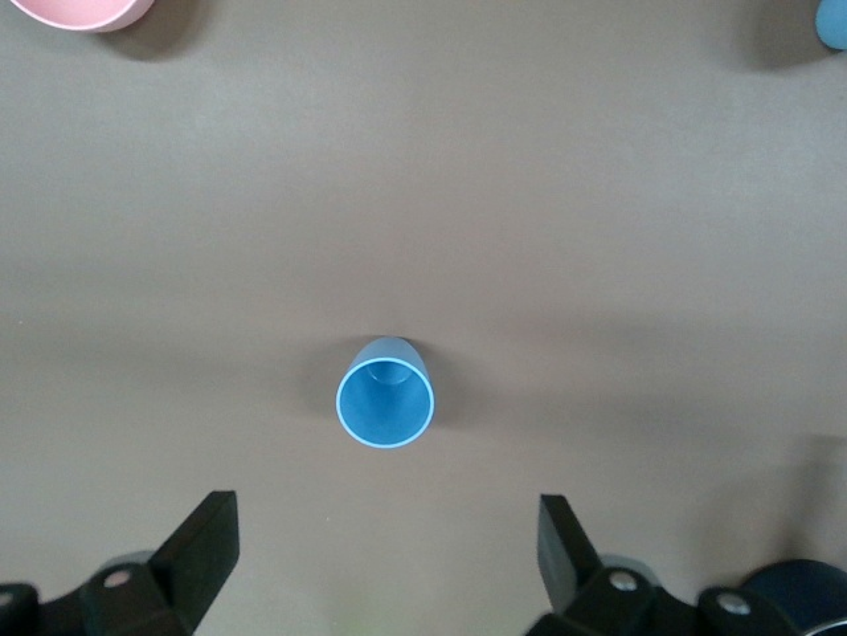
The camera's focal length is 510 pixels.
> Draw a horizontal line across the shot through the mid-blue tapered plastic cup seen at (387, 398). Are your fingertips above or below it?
Below.
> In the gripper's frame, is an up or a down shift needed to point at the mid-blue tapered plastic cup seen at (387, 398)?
Down.
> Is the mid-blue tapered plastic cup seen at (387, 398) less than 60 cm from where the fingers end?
Yep.
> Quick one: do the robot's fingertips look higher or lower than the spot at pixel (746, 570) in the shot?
Higher.
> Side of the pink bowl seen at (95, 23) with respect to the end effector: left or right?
Left.
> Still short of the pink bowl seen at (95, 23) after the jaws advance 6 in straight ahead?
Yep.
